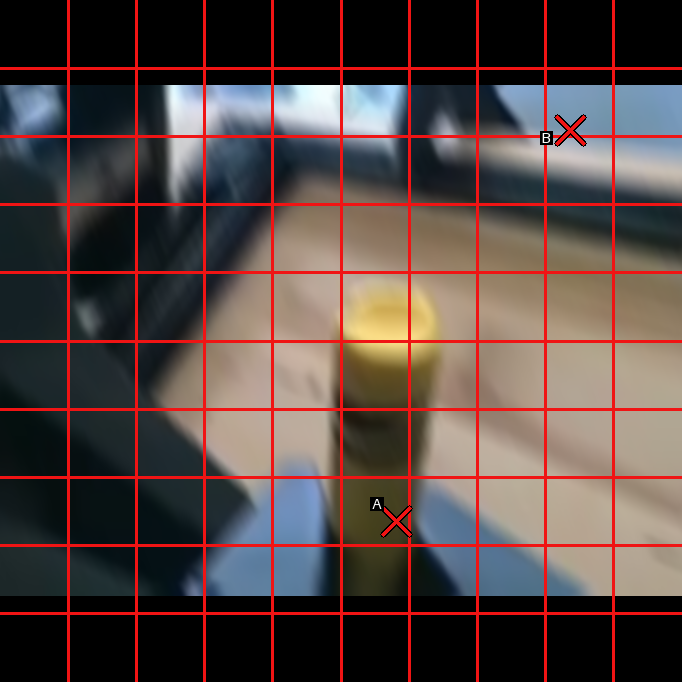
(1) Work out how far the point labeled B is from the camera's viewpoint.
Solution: 171.1 centimeters
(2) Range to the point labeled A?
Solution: 8.7 centimeters
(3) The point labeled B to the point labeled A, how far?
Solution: 171.9 centimeters
